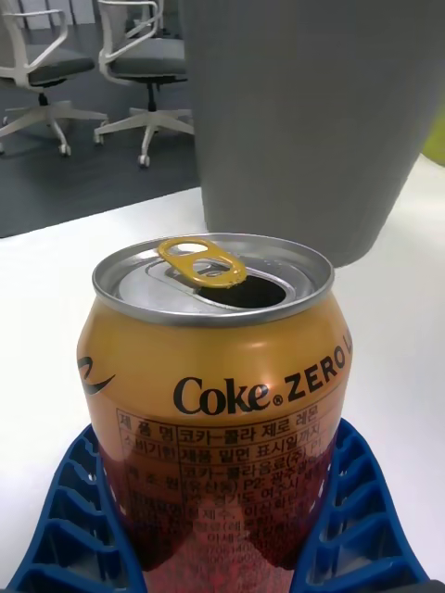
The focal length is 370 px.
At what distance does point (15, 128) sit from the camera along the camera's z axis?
2.188m

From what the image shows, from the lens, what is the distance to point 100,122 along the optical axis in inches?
98.40

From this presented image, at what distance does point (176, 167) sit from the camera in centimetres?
204.0

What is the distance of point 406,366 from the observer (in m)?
0.224

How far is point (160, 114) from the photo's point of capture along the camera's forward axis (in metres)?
2.159

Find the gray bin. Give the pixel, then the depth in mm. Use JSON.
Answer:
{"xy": [316, 112], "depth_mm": 194}

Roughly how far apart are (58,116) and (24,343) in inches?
98.91

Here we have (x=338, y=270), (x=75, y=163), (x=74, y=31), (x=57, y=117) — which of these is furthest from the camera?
(x=74, y=31)

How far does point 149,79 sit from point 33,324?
1.971 meters

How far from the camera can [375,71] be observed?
17.9 cm

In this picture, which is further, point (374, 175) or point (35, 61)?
point (35, 61)

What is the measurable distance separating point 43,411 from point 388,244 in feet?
0.951

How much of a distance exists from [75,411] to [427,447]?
0.188 m

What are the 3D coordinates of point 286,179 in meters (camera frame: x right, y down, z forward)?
(0.041, -0.074, 0.227)

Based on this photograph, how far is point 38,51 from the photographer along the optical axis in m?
1.882

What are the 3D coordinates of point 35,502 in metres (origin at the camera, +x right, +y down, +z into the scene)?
(-0.085, 0.094, 0.166)

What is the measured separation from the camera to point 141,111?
2.224 meters

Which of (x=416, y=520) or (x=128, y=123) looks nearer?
(x=416, y=520)
